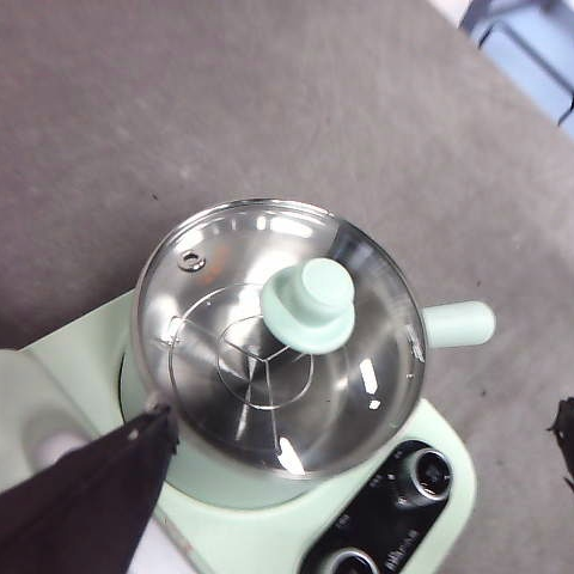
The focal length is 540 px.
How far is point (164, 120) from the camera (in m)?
0.50
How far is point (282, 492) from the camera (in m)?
0.30
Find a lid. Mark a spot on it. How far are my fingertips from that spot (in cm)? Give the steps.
Where the fingertips would meet: at (372, 418), depth ≈ 12.3 cm
Lid: at (278, 325), depth ≈ 25.7 cm
Ahead = object depth - fingertip depth = 25.7 - 12.3 = 13.4 cm
Right of the fingertips ≈ -4.4 cm
Down from the fingertips ≈ -1.1 cm
Distance = sqrt(ahead^2 + right^2 + down^2) = sqrt(13.4^2 + (-4.4)^2 + (-1.1)^2) = 14.1 cm
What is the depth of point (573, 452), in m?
0.11
